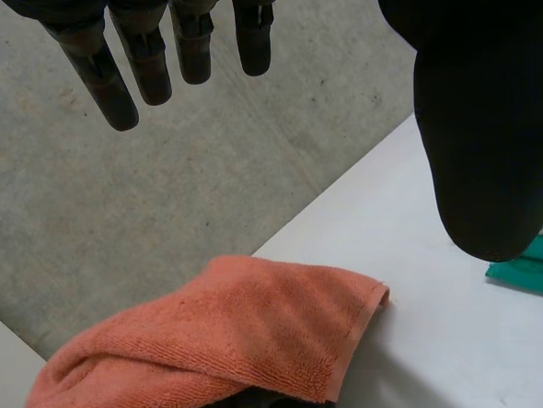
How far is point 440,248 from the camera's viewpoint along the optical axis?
1.085 ft

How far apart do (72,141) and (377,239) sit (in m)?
0.498

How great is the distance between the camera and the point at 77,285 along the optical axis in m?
0.602

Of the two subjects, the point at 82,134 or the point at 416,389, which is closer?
the point at 416,389

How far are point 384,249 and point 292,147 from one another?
35.0cm

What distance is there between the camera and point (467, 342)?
8.96 inches

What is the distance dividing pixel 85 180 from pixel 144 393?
44.9cm

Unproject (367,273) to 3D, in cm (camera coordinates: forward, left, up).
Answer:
(37.0, -9.8, -7.1)

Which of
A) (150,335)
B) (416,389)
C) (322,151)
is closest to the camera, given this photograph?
(416,389)

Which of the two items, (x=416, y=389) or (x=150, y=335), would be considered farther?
(x=150, y=335)

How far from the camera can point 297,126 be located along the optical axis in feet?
2.277

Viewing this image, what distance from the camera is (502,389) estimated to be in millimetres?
190

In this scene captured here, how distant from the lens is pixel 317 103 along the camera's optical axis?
0.703m

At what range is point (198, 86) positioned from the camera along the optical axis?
0.630 meters

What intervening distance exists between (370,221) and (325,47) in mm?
397

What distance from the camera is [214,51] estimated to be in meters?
0.635

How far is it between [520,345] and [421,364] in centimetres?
5.7

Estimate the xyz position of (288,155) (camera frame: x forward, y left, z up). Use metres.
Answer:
(0.693, -0.032, 0.093)

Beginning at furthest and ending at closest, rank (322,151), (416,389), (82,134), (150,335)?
(322,151) → (82,134) → (150,335) → (416,389)

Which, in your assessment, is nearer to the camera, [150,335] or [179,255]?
[150,335]

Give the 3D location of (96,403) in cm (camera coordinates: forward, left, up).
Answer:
(23.9, 11.9, -13.6)

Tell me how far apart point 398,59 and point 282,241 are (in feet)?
1.481

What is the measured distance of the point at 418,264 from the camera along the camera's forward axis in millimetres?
331
